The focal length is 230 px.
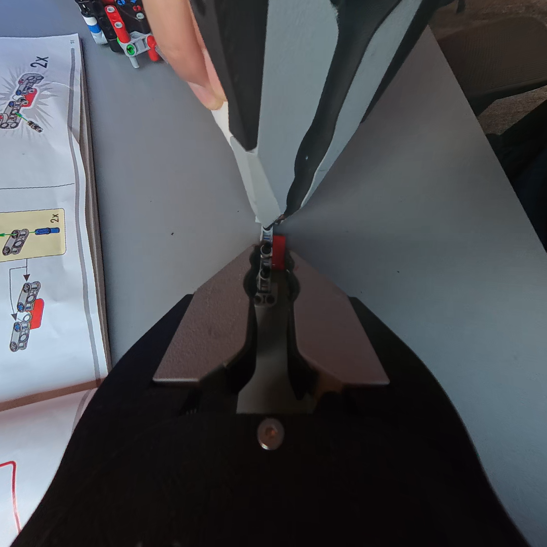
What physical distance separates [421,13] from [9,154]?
22.0 cm

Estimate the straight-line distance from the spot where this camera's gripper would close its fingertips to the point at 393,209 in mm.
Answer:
99

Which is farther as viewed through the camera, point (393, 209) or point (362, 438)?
point (393, 209)

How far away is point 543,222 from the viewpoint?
212 millimetres

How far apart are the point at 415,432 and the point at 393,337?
0.029m

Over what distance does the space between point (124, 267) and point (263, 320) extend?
92 millimetres

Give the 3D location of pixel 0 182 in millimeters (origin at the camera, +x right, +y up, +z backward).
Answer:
(-160, 53, -135)

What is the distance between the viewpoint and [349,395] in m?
0.062

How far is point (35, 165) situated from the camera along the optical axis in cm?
14.1

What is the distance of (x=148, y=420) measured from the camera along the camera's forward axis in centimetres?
5.5

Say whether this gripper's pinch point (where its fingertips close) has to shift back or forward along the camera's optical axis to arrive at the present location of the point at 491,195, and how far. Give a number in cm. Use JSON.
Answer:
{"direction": "forward", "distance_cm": 3.3}

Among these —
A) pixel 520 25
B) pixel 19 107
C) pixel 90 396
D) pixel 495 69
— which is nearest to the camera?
pixel 90 396

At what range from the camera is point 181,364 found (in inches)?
2.69

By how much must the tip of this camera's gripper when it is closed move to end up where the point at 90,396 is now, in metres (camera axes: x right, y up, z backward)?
(-0.088, -0.074, 0.042)

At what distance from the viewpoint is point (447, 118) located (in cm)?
20.0

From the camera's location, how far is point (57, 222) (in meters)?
0.135

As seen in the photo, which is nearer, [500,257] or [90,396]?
[90,396]

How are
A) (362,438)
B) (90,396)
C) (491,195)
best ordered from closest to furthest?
(362,438), (90,396), (491,195)

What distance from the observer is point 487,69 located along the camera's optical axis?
25.9 cm

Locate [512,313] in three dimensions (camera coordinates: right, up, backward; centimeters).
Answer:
(16.9, -2.8, -16.3)

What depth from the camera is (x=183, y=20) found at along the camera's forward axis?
0.238 ft

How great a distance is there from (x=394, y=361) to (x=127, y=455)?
2.78 inches

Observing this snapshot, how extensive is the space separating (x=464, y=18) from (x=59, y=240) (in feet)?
7.235

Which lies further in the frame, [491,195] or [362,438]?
[491,195]

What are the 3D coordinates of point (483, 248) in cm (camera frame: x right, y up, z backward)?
(15.9, 1.9, -17.3)

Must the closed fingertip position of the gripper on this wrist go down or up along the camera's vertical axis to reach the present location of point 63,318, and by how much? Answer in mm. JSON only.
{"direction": "down", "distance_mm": 40}

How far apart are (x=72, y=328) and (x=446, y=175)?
0.279m
